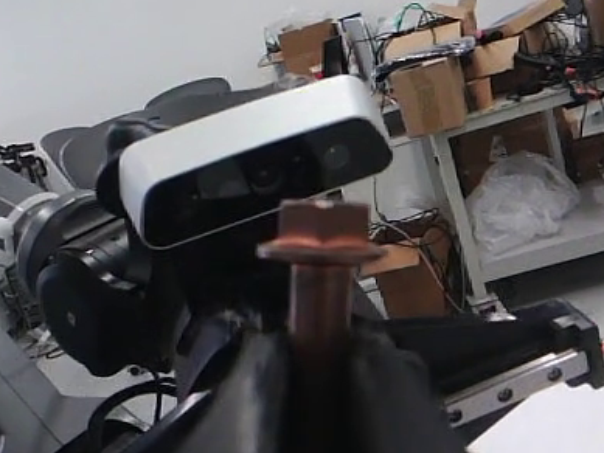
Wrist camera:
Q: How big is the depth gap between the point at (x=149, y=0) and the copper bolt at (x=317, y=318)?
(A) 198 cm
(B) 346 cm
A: B
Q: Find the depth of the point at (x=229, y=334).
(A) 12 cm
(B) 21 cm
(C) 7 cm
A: B
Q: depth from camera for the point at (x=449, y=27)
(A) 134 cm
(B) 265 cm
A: B
